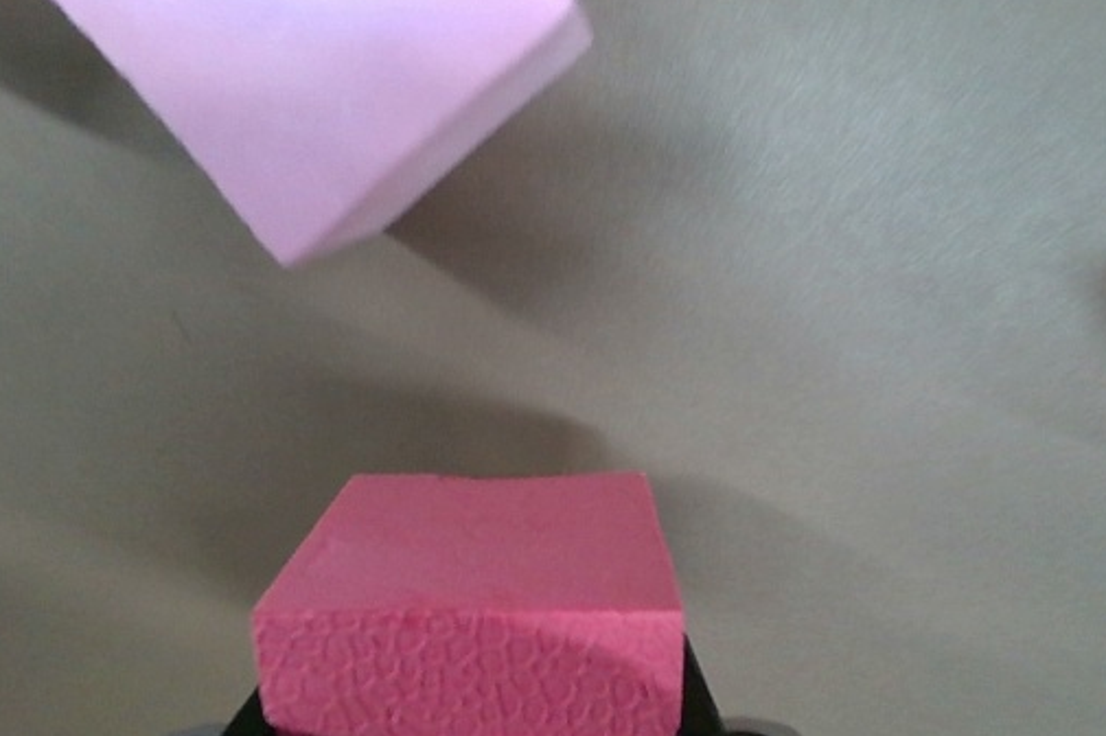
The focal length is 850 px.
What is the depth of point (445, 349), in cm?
19.8
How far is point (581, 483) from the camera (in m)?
0.17
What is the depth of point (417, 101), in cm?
12.7
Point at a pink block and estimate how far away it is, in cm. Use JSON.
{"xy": [469, 638], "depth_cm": 11.2}
